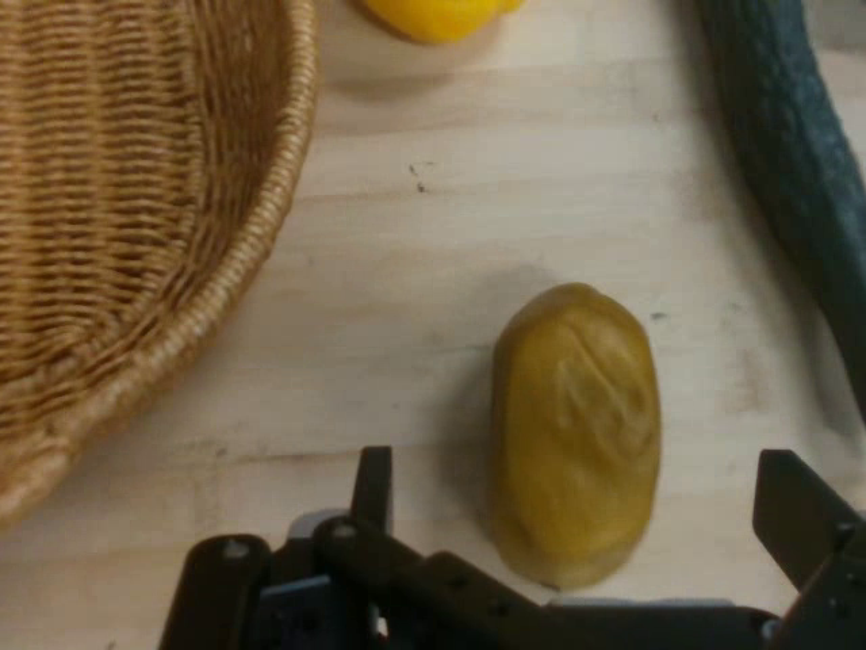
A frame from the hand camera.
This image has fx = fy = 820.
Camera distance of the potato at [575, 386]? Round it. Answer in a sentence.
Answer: The potato at [575, 386] is at a depth of 23 centimetres.
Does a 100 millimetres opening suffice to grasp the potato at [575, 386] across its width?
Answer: yes
